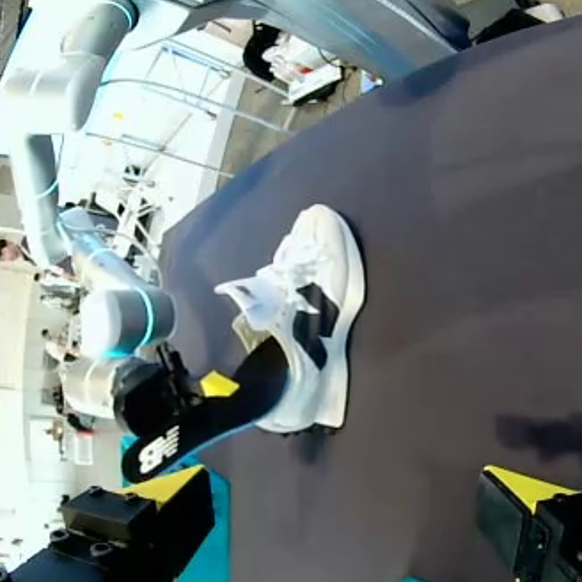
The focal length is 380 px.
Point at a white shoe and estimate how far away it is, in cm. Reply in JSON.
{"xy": [304, 297], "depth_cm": 42.7}
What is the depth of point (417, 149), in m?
0.419
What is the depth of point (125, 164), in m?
3.952
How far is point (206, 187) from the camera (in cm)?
282.1
